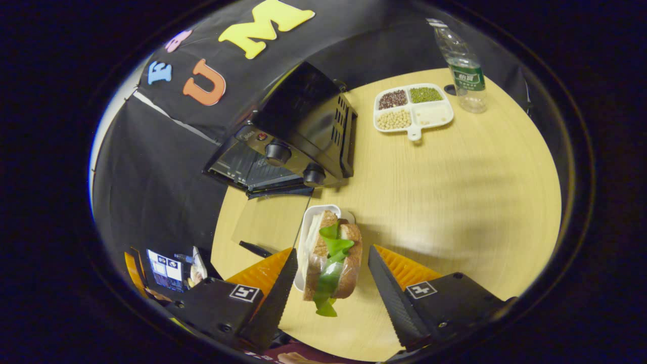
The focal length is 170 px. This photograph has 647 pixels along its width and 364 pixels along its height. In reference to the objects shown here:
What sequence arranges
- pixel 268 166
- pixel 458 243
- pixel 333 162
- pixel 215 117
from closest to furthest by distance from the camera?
pixel 458 243 → pixel 333 162 → pixel 268 166 → pixel 215 117

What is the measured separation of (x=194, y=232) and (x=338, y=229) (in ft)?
4.400

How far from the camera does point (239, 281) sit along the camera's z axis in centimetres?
7.6

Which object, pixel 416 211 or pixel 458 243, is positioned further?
pixel 416 211

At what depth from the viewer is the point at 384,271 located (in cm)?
9.4

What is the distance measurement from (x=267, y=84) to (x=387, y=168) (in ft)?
2.035

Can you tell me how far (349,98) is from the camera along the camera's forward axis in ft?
1.366

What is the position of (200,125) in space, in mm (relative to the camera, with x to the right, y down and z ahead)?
(-734, -401, 684)

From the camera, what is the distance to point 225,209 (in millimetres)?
767

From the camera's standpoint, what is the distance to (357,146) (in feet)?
1.029

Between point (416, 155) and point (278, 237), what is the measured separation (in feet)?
1.106

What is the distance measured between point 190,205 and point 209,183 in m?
0.267

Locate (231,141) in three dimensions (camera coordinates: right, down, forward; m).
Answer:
(-0.141, -0.075, 0.206)

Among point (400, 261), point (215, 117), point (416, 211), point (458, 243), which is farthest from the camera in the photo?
point (215, 117)

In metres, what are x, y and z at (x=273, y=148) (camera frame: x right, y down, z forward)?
(-0.064, -0.051, 0.189)

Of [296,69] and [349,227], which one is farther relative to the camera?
[296,69]

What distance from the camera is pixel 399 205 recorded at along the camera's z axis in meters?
0.215

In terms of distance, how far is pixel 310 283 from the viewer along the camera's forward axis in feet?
0.385

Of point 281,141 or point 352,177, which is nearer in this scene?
point 281,141

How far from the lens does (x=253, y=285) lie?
0.074 metres

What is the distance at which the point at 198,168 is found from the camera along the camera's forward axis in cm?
89.6

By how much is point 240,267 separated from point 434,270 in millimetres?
532

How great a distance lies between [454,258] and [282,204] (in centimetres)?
36.6
